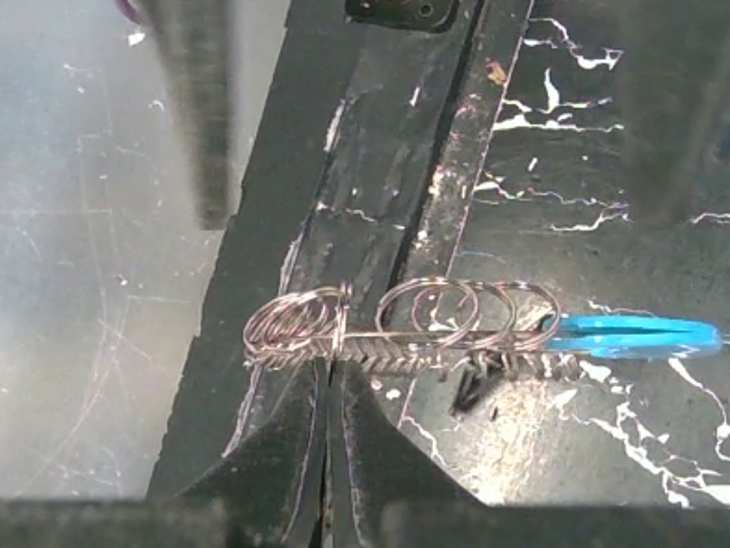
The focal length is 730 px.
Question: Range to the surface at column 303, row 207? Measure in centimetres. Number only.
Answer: 44.1

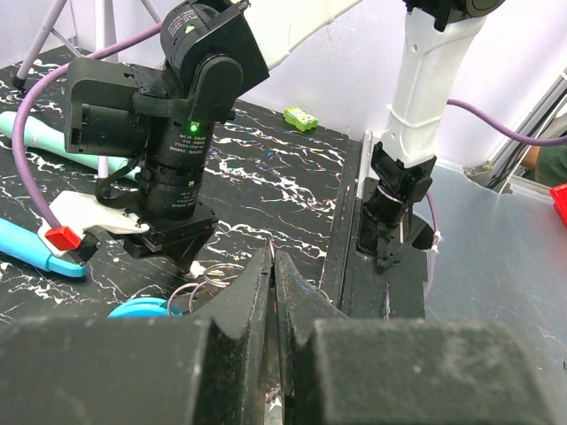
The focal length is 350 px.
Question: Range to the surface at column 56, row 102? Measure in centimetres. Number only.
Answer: 63.9

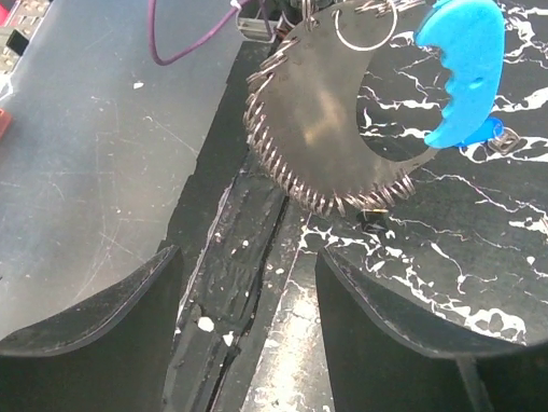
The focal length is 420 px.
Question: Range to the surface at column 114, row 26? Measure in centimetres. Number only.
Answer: 61.1

